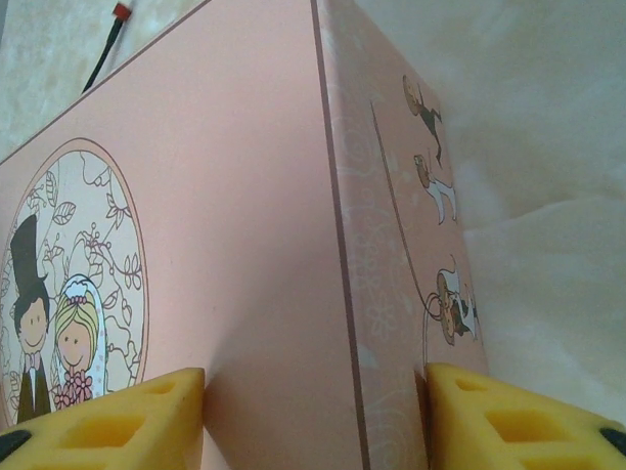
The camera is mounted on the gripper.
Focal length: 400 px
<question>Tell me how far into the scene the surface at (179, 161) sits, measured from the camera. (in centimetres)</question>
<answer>about 10.2 centimetres</answer>
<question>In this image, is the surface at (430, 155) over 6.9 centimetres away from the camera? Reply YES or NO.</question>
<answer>YES</answer>
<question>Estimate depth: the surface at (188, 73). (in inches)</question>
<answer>about 4.1 inches</answer>
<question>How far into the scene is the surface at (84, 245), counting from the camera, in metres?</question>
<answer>about 0.127 metres</answer>
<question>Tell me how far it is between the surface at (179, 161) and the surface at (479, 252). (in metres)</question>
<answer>about 0.103 metres</answer>
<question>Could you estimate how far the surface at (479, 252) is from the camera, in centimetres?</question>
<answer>about 13.9 centimetres</answer>
